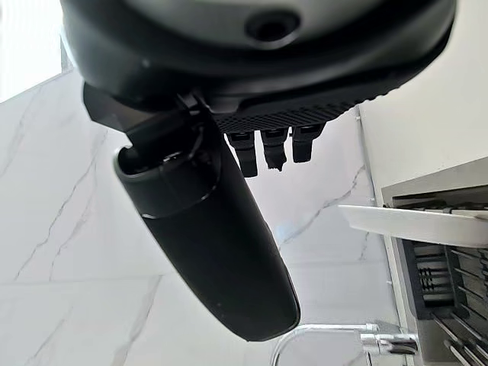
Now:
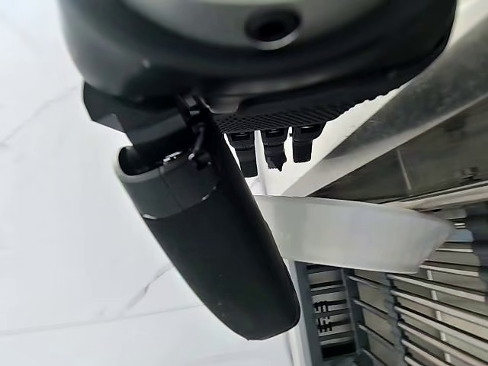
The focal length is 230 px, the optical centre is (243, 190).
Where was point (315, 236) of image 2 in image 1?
[421, 231]
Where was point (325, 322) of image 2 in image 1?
[428, 284]
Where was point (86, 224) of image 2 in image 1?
hidden
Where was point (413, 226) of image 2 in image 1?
[475, 227]
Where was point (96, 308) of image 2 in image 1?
hidden
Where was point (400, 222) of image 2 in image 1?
[467, 225]
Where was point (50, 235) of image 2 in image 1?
hidden
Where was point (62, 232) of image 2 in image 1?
hidden
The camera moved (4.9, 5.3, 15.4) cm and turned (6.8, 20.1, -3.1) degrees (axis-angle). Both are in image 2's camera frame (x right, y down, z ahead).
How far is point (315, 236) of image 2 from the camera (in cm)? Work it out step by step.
Same point in image 1: (421, 231)
Lens distortion: small
Without the rotation = (421, 231) rotated by (-6.8, -20.1, 3.1) degrees = (316, 257)
Disparity in y = 257 - 236 = 21 px
Pixels from centre = 257 - 190 = 67 px
Depth = (focal length * move down - pixels from centre * move ahead) / disparity = (230 * 5.3 - 67 * 15.4) / 21 = (1219 - 1031.8) / 21 = 187.2 / 21 = 8.9 cm
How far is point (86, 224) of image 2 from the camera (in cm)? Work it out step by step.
Same point in image 1: hidden, so can't triangulate
Estimated depth ≈ 47.0 cm
